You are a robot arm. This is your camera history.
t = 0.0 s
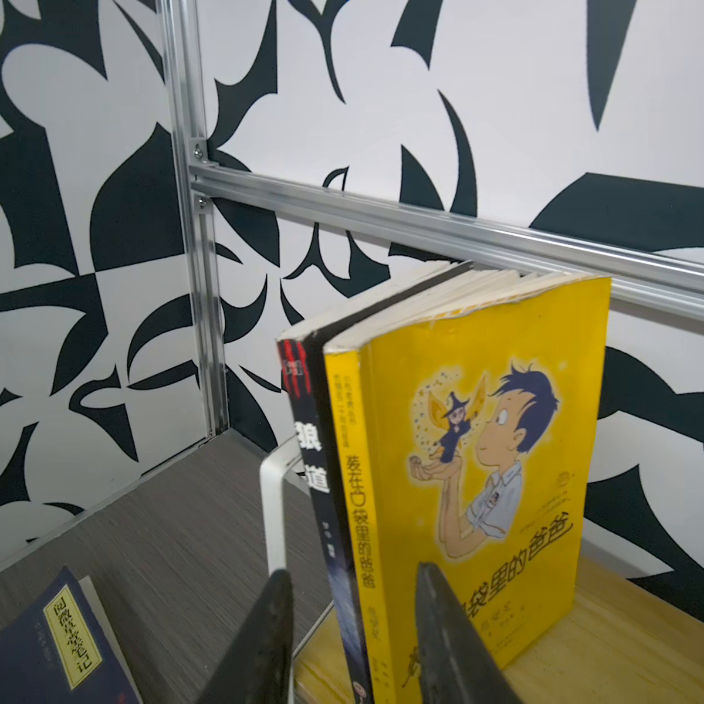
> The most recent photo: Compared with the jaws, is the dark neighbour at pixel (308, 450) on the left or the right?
Left
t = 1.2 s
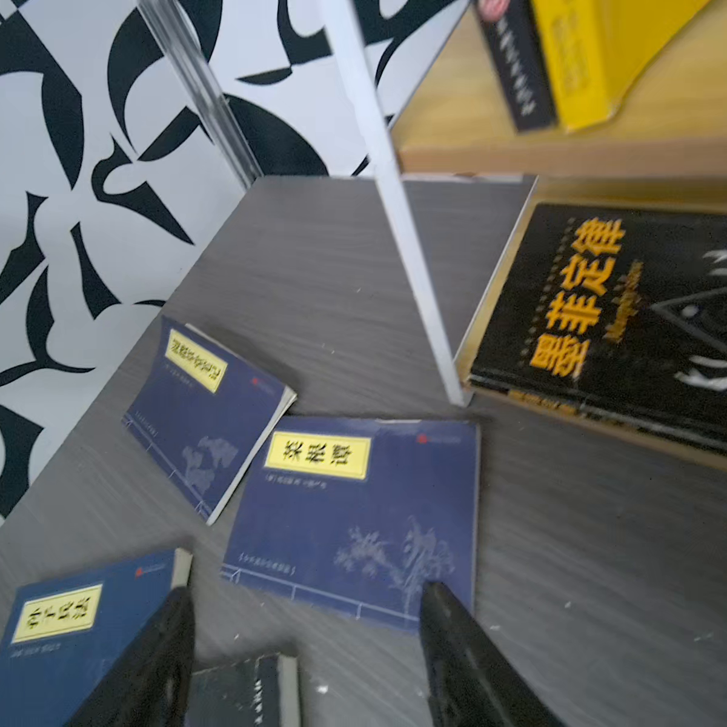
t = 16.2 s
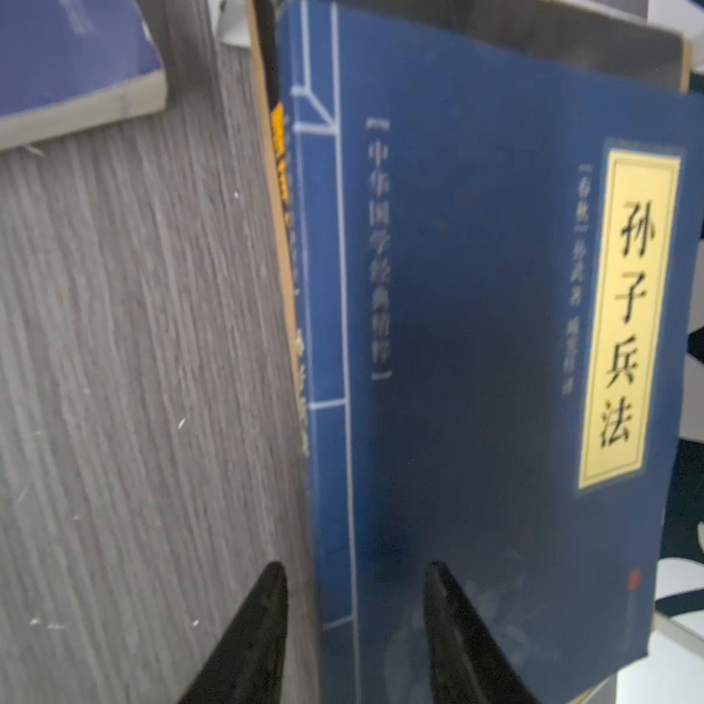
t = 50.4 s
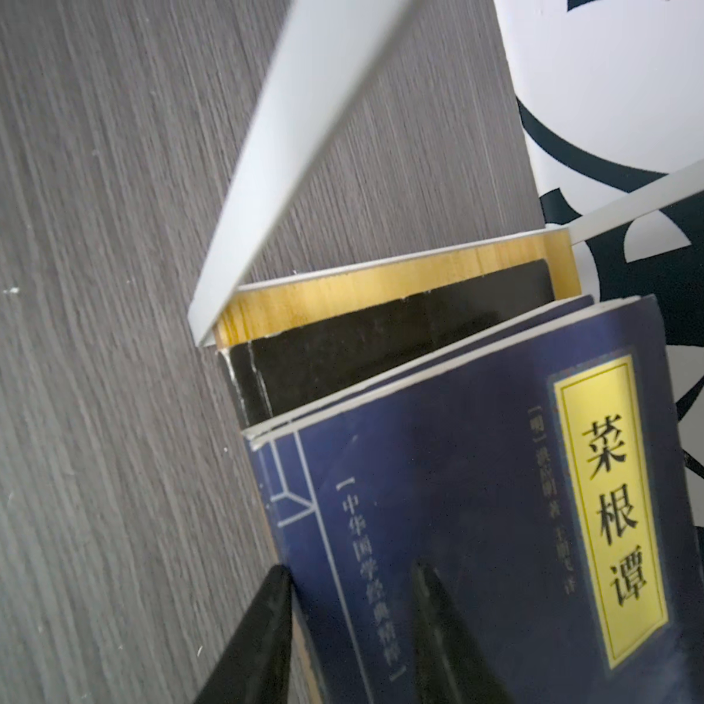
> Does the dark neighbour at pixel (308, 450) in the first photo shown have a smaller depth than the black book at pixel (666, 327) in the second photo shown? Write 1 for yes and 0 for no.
1
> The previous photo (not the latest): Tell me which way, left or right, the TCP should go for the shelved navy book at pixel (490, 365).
Right
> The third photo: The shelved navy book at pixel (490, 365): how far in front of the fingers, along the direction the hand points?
3.0 cm
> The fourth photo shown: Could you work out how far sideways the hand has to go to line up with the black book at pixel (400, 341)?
1.6 cm to the right
